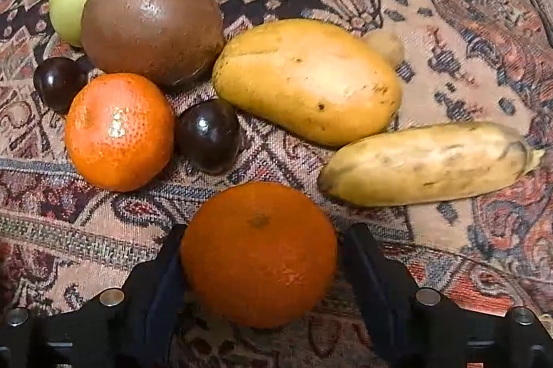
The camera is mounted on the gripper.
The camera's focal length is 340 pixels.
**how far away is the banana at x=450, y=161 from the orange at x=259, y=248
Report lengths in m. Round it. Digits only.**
0.07

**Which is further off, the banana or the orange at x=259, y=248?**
banana

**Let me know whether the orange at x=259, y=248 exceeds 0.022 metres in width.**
Yes.

